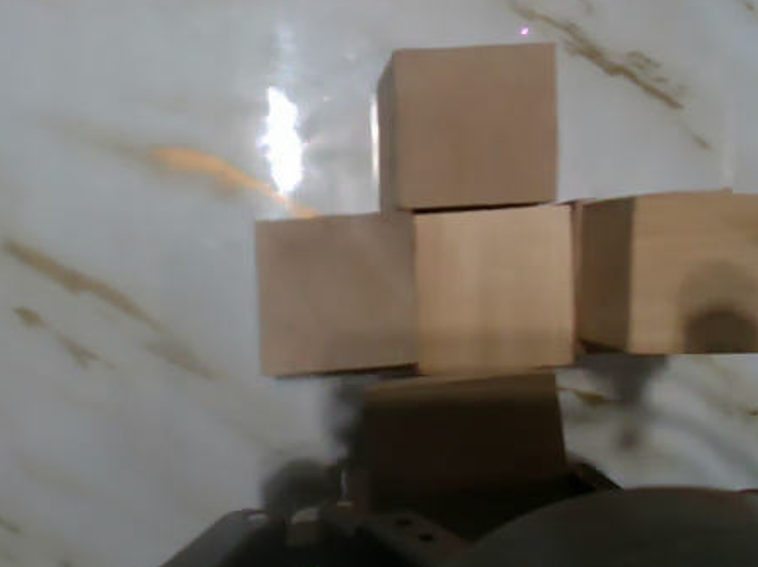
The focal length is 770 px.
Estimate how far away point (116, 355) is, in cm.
34.0
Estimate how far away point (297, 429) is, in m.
0.344
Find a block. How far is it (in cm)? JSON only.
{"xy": [465, 97], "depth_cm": 27.7}
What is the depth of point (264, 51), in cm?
33.4
